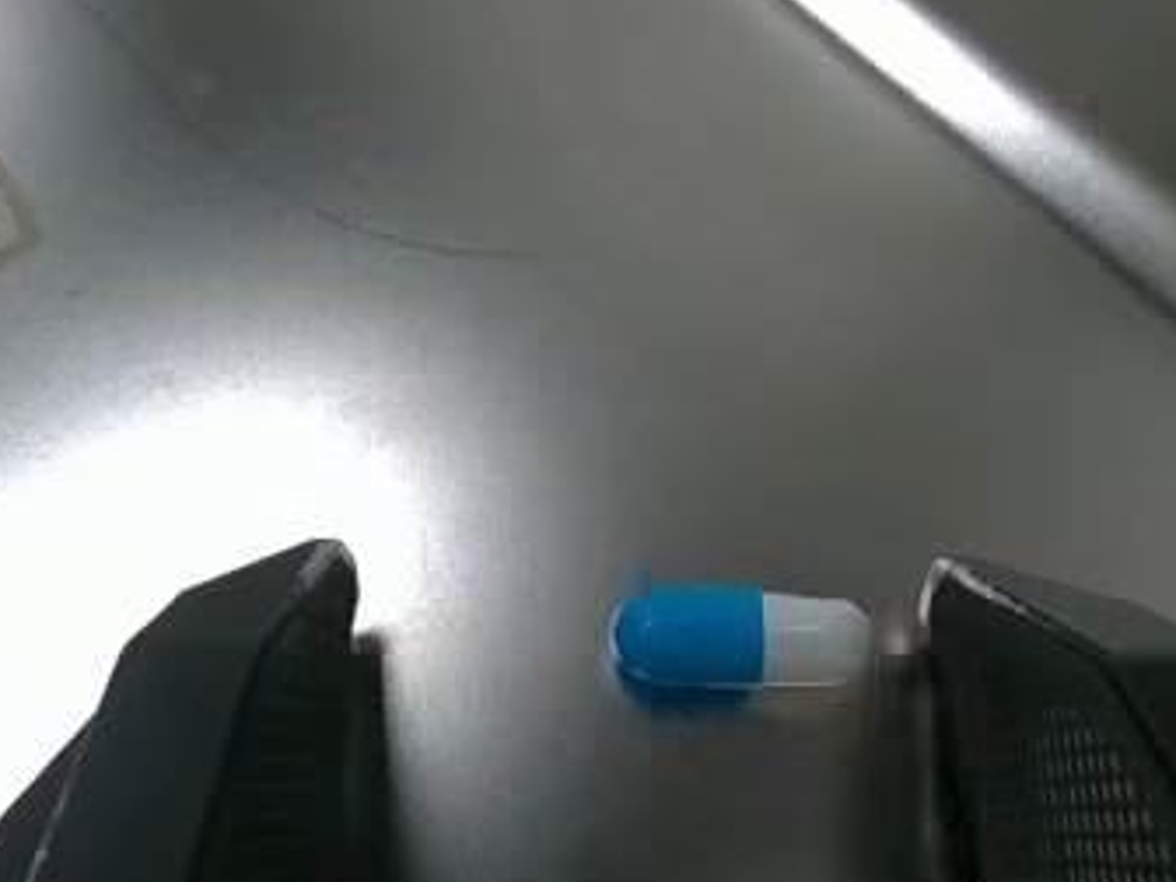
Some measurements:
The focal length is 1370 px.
Q: Where along the depth axis is the small capsule, counting from the camera?
[a] 10.2 centimetres
[b] 5.5 centimetres
A: [a]
Q: What is the true length of the small capsule, not its size in pixels?
[a] 6.2 centimetres
[b] 2.0 centimetres
[c] 3.5 centimetres
[d] 11.0 centimetres
A: [b]
